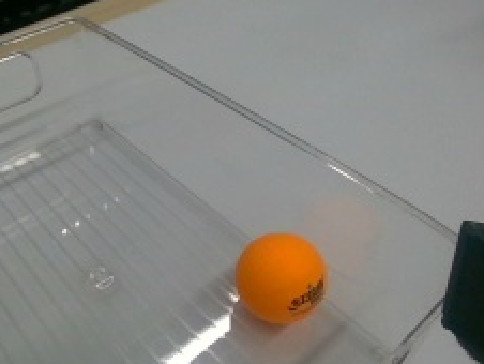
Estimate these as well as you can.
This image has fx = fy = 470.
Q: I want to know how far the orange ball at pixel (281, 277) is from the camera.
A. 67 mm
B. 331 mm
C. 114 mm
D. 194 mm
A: D
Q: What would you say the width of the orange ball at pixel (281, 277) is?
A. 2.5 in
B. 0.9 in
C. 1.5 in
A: C
